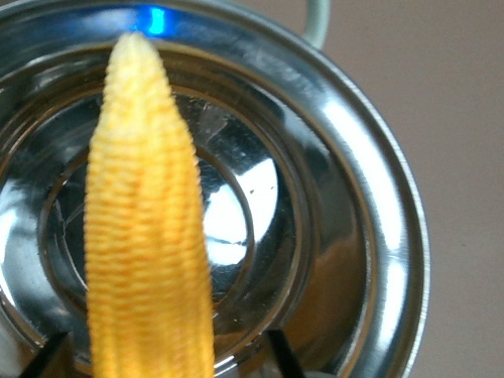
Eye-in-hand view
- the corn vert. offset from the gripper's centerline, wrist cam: 4cm up
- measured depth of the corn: 14cm
